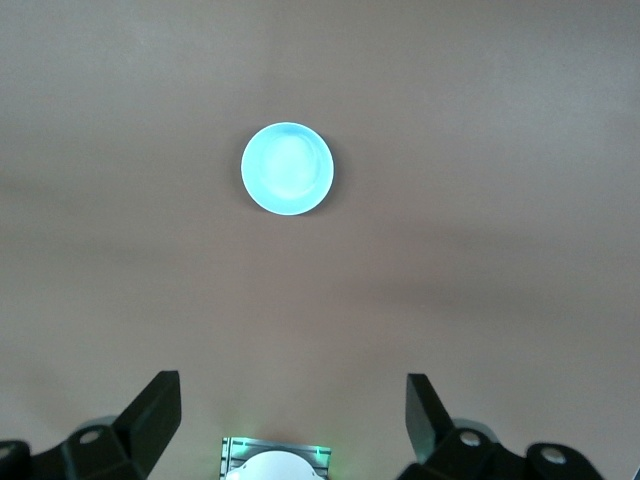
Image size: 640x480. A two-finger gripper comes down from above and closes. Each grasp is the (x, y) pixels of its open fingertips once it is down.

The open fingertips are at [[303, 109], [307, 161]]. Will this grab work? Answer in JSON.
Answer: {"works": true}

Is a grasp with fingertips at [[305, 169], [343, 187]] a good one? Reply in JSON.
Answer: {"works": true}

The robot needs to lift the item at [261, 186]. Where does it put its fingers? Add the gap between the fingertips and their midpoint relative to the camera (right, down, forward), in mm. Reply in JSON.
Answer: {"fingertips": [[309, 181], [331, 195]], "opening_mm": 37, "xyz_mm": [-3, -74, 538]}

